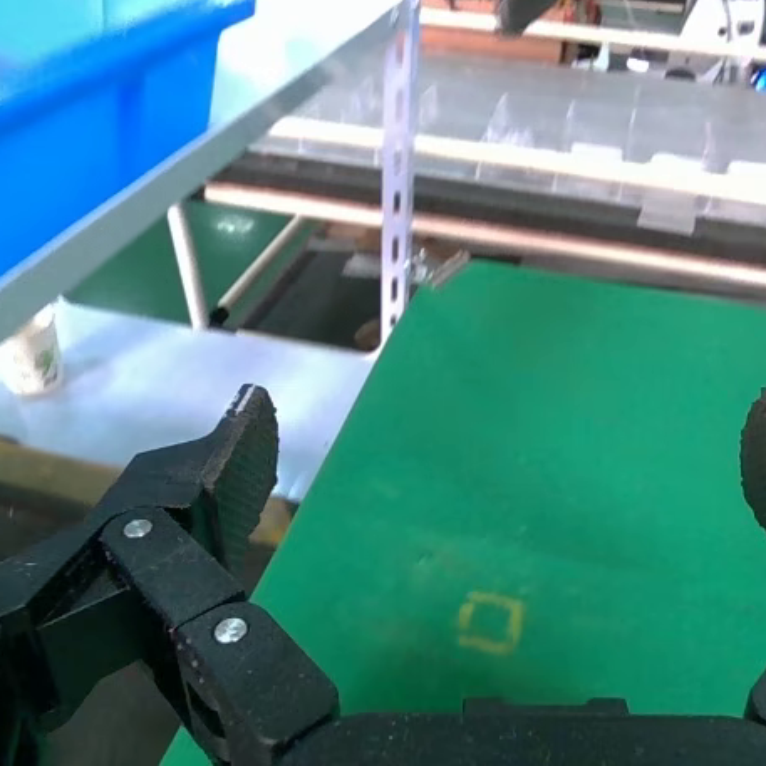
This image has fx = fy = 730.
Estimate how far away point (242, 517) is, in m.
0.133
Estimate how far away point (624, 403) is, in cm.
64.9
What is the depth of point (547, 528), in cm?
53.9
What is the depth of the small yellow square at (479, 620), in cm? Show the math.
Real span ≈ 4.4 cm
Endpoints: (456, 615), (521, 631)
Apparent span = sqrt((521 - 456)^2 + (631 - 615)^2) = 67 px
Depth = focal length * real span / apparent span = 730 * 4.4 / 67 = 47.9 cm
